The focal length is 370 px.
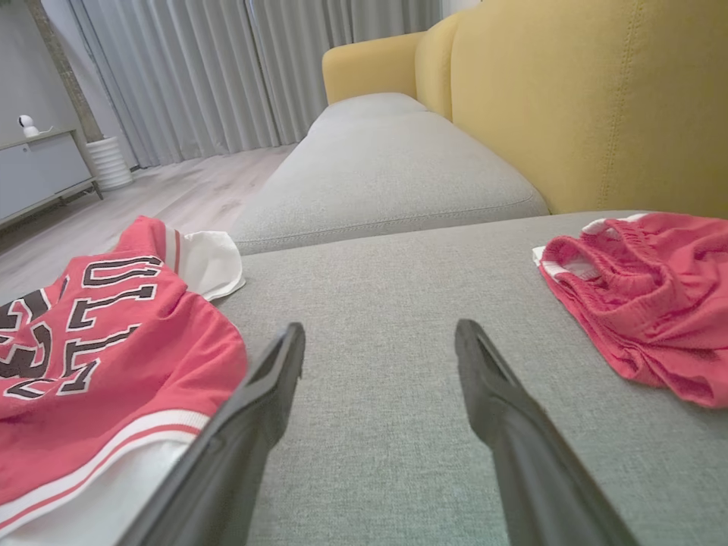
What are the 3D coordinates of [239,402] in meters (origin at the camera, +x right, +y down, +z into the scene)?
(-0.027, 0.028, 0.078)

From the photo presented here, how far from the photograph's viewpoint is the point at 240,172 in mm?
2827

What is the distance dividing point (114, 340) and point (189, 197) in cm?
238.6

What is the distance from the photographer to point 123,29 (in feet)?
10.657

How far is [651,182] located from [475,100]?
2.299ft

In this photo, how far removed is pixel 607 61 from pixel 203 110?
3758mm

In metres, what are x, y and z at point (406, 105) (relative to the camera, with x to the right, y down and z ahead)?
(0.185, -0.727, 1.679)

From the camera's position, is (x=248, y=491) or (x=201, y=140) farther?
(x=201, y=140)

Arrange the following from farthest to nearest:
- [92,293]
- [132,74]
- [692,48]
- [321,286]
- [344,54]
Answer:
[132,74]
[344,54]
[692,48]
[321,286]
[92,293]

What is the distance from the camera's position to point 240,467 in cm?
6.5

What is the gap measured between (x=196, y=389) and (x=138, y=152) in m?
4.303

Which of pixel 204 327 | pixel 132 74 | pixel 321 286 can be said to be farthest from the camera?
pixel 132 74

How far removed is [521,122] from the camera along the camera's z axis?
0.733 metres

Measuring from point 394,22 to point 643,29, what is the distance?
3310 mm

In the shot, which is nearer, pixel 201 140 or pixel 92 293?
pixel 92 293

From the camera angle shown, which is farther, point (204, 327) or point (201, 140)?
point (201, 140)

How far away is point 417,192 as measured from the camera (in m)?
0.616

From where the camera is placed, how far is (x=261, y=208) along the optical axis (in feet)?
2.215

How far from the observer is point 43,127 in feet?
8.992

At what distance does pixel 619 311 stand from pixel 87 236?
242.5cm

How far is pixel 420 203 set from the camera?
0.594 m

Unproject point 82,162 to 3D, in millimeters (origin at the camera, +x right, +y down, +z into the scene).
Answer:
(-1948, -762, 2643)

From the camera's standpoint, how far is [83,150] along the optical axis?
8.776 feet
